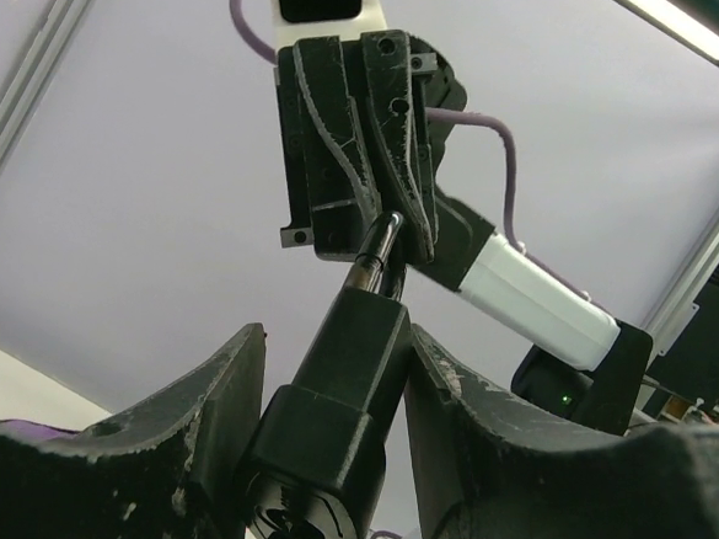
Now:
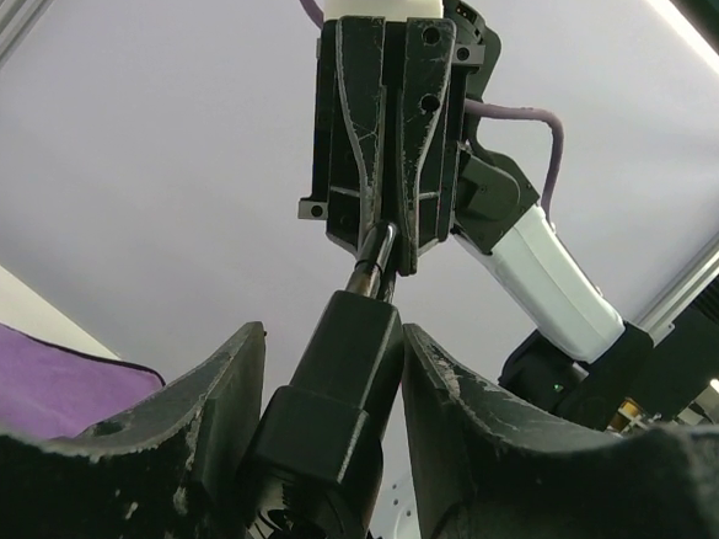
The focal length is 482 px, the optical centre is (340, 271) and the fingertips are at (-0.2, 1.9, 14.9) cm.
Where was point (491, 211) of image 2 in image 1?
[447, 255]
